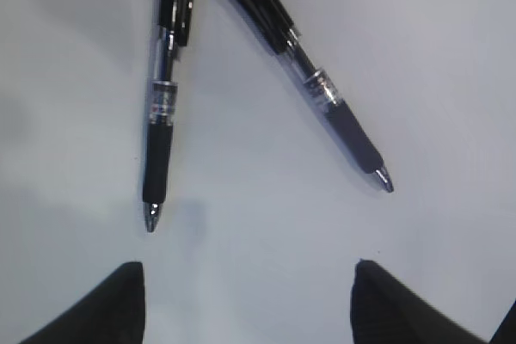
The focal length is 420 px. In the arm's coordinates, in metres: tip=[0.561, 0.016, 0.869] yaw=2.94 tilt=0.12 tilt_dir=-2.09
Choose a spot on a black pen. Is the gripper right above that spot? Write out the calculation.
Black pen: pixel (170, 14)
Spot straight below the gripper: (239, 194)
Offset right in the picture ≈ -0.032 m
Offset up in the picture ≈ 0.084 m
Picture right, in the arm's axes = (cos(yaw), sin(yaw)) = (cos(2.94), sin(2.94)) = (-0.980, 0.200)
Picture up, in the arm's axes = (-sin(yaw), cos(yaw)) = (-0.200, -0.980)
Move = offset right · picture right + offset up · picture up = -0.032 · (-0.980, 0.200) + 0.084 · (-0.200, -0.980) = (0.015, -0.089) m
New position = tip + move = (0.561, 0.016) + (0.015, -0.089) = (0.576, -0.073) m
Length of the move = √(0.015² + (-0.089)²) = 0.090 m
Lined up (within 0.02 m)? 0.090 ≥ 0.02, so no
